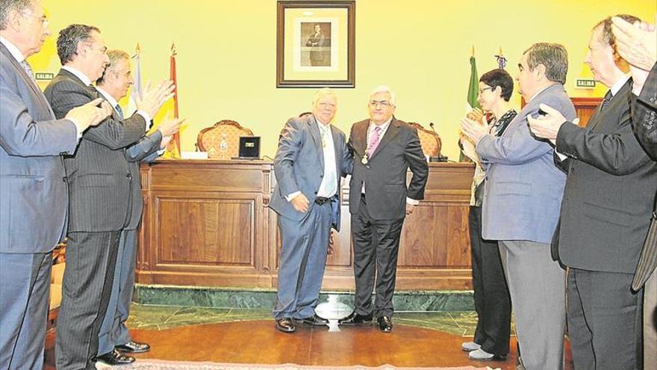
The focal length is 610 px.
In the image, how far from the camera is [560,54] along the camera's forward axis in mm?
2592

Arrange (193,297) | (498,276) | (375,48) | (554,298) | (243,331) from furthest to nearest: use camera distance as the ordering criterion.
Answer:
(375,48)
(193,297)
(243,331)
(498,276)
(554,298)

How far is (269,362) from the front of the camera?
3203mm

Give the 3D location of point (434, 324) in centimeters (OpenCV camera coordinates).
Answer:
(72, 94, 413)

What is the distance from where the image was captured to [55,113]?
2668mm

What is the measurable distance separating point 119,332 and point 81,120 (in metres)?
1.47

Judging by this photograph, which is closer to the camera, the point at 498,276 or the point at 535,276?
the point at 535,276

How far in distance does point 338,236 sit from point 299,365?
1.53m

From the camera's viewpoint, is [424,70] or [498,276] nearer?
[498,276]

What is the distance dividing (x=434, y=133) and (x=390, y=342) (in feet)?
8.33

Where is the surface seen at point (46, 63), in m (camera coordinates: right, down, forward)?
(-2.90, -1.24, 6.32)

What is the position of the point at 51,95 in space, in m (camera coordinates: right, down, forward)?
(-1.20, -0.39, 2.66)

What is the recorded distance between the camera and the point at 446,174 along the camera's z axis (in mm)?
4570

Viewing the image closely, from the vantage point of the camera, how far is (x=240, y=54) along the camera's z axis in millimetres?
6164

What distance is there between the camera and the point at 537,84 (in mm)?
2633

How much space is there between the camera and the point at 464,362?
3.25 m

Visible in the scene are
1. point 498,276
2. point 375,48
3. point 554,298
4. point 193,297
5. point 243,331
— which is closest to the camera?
point 554,298

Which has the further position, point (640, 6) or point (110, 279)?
point (640, 6)

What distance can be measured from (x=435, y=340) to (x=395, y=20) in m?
3.51

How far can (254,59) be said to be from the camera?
6160 mm

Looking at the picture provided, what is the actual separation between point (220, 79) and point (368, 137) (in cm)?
261

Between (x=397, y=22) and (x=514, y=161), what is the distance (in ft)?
12.6

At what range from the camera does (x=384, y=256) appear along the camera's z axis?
397cm
